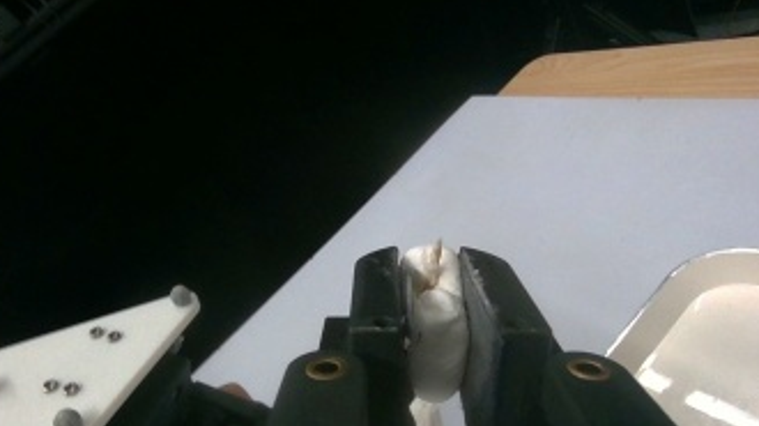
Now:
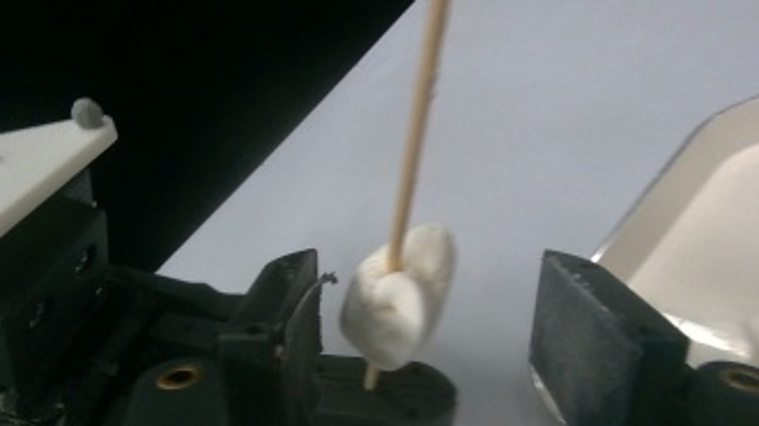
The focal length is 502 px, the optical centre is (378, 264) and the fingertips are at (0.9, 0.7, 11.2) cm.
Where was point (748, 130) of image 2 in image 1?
[711, 275]
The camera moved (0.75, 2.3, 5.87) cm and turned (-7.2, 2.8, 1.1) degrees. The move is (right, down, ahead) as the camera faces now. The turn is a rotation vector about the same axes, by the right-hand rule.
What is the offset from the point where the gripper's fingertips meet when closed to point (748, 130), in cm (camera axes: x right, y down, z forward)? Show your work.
In image 1: (711, 275)
Lens distortion: small
Without the rotation = (711, 275) rotated by (7.2, -2.8, -1.1) degrees = (678, 206)
Shift in y = 206 − 130 = 76 px
Pixels from centre = 206 − 264 = -58 px
Depth = (focal length × move down − pixels from centre × move ahead) ÷ shift = (502 × 2.3 − (-58) × 5.87) ÷ 76 = (1154.6 − (-340.46)) ÷ 76 = 1495.06 ÷ 76 = 19.7 cm
Right of the camera ≈ 14.7 cm
Down from the camera ≈ -5.3 cm
Offset = (right, down, depth) − fingertips = (14.7, -5.3, 19.7) − (0.9, 0.7, 11.2) = (13.8, -6.0, 8.5) cm
Would the fingertips close on that exact spot? no
